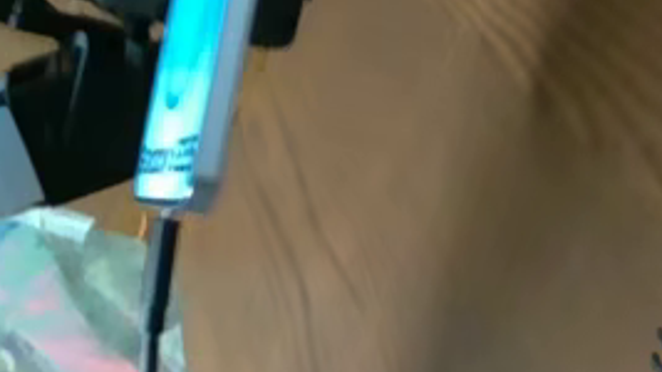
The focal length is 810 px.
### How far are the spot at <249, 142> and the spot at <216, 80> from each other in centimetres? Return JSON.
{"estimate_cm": 68.7}

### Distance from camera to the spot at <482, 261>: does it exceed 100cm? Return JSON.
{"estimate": false}

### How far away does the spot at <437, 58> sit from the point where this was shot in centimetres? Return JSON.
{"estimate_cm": 55.4}

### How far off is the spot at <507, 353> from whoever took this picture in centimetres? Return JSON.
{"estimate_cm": 41.1}

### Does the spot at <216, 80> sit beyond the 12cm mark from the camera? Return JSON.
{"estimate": true}

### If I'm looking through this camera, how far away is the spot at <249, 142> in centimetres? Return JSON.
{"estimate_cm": 86.1}

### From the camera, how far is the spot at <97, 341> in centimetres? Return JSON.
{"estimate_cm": 107.8}

